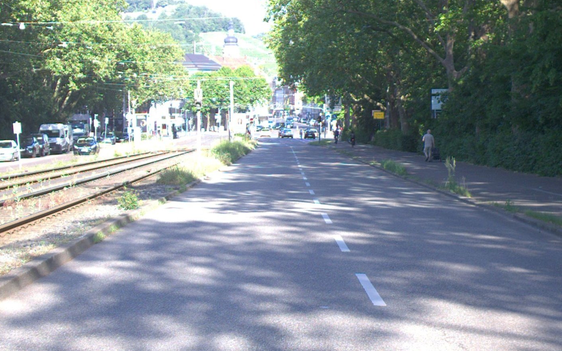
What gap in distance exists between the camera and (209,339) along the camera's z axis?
10.6 m

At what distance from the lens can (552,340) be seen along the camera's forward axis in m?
10.8

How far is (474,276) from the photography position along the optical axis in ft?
51.8

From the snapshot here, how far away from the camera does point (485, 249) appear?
19.8 meters

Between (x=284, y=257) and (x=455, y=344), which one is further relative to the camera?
(x=284, y=257)

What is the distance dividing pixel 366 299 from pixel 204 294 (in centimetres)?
160

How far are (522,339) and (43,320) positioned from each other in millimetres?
3981

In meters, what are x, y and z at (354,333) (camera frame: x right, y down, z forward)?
(0.59, 1.26, 11.05)

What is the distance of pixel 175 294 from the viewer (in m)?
13.5

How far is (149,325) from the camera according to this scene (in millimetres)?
11299

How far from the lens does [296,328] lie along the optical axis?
1122 cm

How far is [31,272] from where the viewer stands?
558 inches

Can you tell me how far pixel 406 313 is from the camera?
12.3 m

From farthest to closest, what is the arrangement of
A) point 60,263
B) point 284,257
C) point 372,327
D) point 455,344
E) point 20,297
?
point 284,257 → point 60,263 → point 20,297 → point 372,327 → point 455,344

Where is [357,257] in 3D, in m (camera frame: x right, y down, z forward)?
(1.01, 1.07, 18.12)

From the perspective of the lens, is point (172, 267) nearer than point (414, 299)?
No

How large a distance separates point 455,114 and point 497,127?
30.1 ft

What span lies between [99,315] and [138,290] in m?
1.93

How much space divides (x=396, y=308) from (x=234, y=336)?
2.36 metres

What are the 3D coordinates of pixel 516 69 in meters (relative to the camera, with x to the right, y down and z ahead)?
(8.55, -3.83, 49.80)

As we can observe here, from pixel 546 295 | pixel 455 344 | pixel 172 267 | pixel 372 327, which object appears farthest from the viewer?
pixel 172 267

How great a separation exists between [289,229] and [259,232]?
72 centimetres

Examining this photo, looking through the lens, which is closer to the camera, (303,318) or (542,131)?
(303,318)
